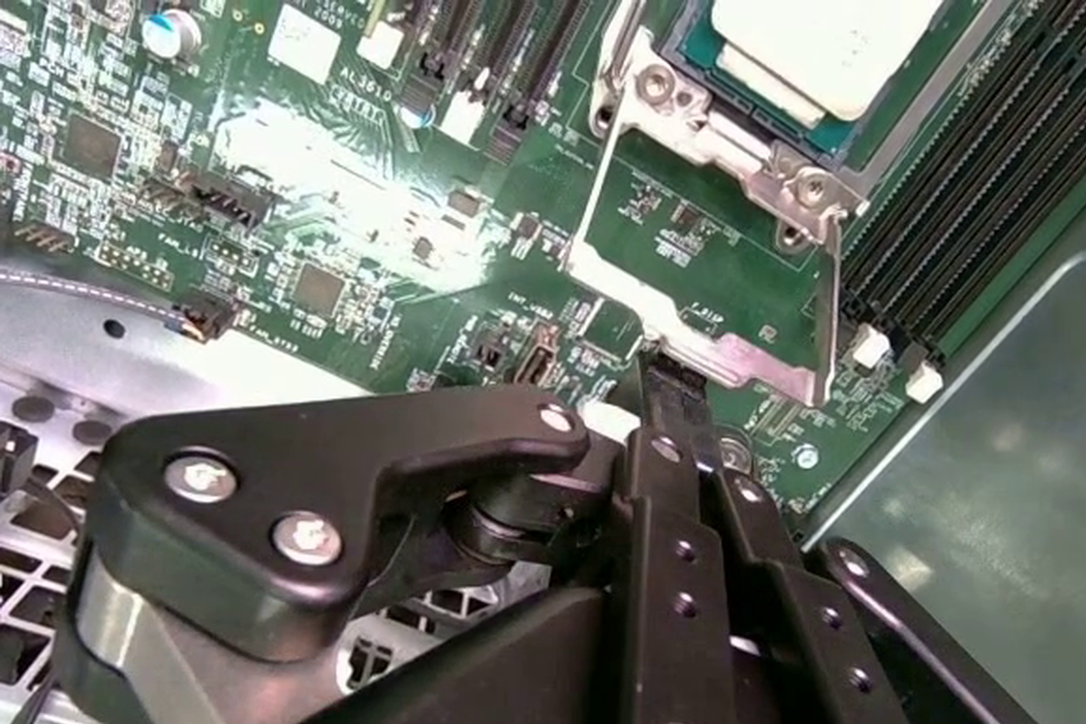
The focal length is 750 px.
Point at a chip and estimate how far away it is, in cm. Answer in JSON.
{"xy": [89, 145], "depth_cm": 17.3}
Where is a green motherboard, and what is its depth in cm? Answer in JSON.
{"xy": [286, 177], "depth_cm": 18.0}
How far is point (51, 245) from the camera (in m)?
0.185
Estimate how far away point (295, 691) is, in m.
0.068
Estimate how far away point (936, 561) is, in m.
0.192
